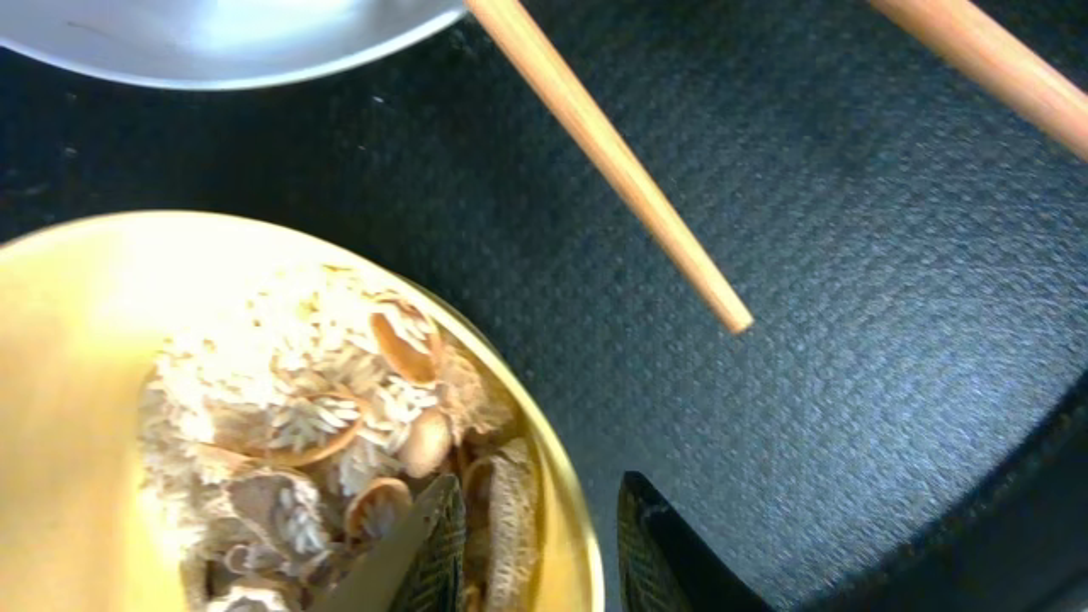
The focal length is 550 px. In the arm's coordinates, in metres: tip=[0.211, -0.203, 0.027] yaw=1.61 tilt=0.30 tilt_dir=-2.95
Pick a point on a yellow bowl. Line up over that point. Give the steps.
Yellow bowl: at (114, 277)
Going straight down, the gripper lands at: (543, 468)
Offset right in the picture ≈ -0.078 m
Offset up in the picture ≈ 0.037 m
Picture right, in the arm's axes = (cos(yaw), sin(yaw)) = (cos(1.61), sin(1.61)) = (-0.039, 0.999)
Picture up, in the arm's axes = (-sin(yaw), cos(yaw)) = (-0.999, -0.039)
Move = offset right × picture right + offset up × picture up = -0.078 × (-0.039, 0.999) + 0.037 × (-0.999, -0.039) = (-0.034, -0.079) m
Target = tip + move = (0.211, -0.203) + (-0.034, -0.079) = (0.177, -0.282) m
Length of the move = √((-0.034)² + (-0.079)²) = 0.086 m
Lined up before moving (within 0.02 m)? 0.086 ≥ 0.02, so no
